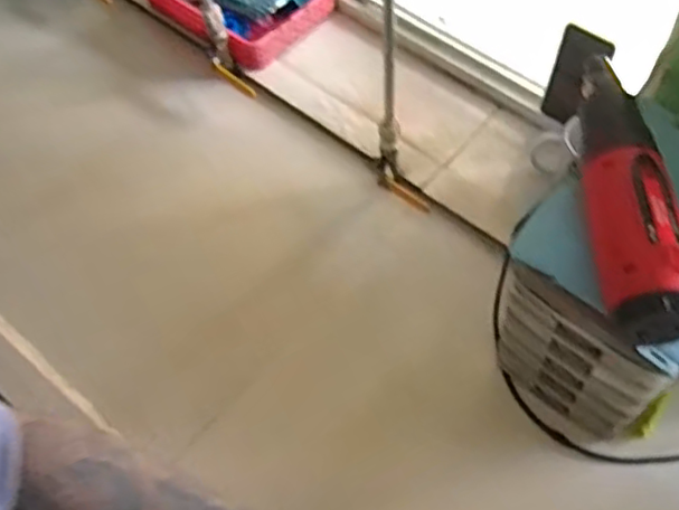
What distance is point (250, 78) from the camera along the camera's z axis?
40.06 inches

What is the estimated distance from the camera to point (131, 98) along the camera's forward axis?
1.021 meters

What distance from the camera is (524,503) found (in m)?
0.757

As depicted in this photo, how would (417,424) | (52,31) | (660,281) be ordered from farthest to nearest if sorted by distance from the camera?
(52,31), (417,424), (660,281)

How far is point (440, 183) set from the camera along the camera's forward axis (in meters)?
0.962

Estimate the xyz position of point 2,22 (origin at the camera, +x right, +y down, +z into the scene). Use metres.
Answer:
(-0.497, -0.348, 1.116)

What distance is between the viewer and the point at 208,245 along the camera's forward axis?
95.2 cm

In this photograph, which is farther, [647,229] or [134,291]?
[134,291]

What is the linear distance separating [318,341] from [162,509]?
49.4cm

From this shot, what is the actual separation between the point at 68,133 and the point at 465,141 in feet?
1.769

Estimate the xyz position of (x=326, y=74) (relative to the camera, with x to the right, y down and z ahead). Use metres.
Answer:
(-0.018, -0.266, 1.053)

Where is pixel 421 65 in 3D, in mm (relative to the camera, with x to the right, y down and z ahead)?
(119, -274, 1020)

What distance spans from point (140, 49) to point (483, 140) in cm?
50.8

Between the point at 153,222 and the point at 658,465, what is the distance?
682 millimetres

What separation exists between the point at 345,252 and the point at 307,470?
0.273 metres

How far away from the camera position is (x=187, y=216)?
3.162ft

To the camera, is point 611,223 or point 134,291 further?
point 134,291

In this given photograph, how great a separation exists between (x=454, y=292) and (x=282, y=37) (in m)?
0.461

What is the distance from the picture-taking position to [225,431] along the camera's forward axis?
0.865m

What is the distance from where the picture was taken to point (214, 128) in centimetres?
101.1

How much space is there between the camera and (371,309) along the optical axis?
2.934 ft

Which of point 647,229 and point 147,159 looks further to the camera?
point 147,159

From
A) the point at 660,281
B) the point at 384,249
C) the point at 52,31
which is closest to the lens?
the point at 660,281
